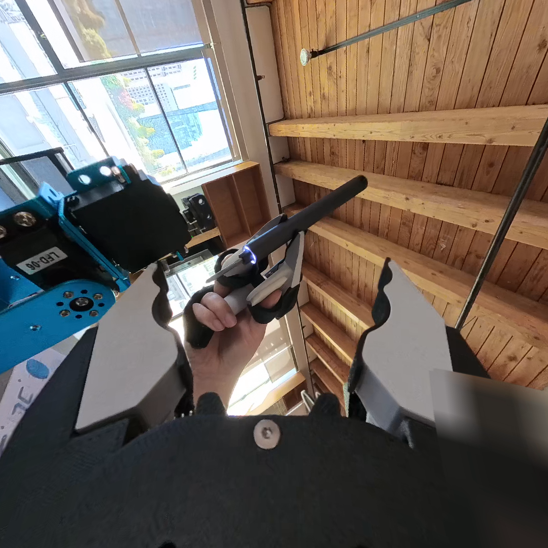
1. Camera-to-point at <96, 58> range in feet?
Roughly 7.7 ft from the viewpoint.
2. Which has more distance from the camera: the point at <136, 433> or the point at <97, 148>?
The point at <97, 148>, I'd say.
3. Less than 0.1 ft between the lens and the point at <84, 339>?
No.
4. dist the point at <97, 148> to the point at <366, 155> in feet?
Estimated: 9.9 ft.
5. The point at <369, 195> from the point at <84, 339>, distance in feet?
Estimated: 8.1 ft.
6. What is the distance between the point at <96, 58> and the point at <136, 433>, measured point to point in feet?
12.0 ft
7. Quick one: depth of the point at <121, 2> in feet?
That's 7.4 ft.
